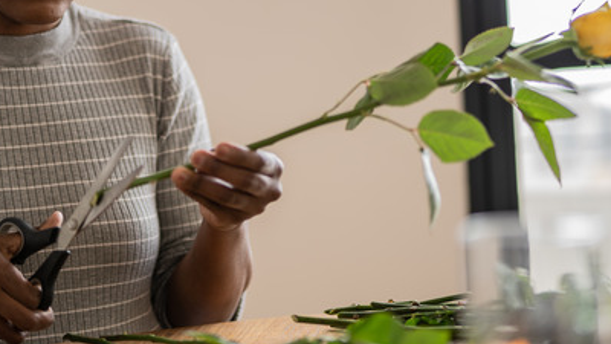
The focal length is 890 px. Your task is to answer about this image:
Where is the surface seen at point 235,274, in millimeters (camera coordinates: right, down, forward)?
(-94, 137, 1208)

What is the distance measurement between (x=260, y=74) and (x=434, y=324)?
1.46 m

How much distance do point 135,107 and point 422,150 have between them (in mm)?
612

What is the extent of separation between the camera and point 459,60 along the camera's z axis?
31.7 inches

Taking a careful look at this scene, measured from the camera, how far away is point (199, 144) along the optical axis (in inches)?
52.6

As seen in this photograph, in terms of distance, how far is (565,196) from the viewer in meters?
4.43

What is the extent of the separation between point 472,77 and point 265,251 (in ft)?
5.10

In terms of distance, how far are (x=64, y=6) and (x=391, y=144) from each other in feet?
3.60

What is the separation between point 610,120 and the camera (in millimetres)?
3979

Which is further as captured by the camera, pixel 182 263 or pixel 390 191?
pixel 390 191

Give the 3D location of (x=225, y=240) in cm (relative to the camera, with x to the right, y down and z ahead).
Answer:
(-10, 9, 116)

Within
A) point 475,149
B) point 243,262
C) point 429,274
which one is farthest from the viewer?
point 429,274

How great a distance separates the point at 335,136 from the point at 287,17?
328 millimetres

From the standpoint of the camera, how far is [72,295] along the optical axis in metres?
1.18

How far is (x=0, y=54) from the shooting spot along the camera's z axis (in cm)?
124

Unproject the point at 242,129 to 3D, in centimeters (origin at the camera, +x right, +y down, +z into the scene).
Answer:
(-17, -11, 232)

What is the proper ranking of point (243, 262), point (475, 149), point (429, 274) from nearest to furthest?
point (475, 149) → point (243, 262) → point (429, 274)

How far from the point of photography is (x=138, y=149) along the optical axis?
126 cm

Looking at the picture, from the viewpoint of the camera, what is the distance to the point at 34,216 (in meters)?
1.17

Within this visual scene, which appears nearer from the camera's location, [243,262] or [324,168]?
[243,262]

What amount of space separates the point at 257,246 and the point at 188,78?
3.26ft

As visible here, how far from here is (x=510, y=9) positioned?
6.95 ft

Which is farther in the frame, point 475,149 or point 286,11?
point 286,11
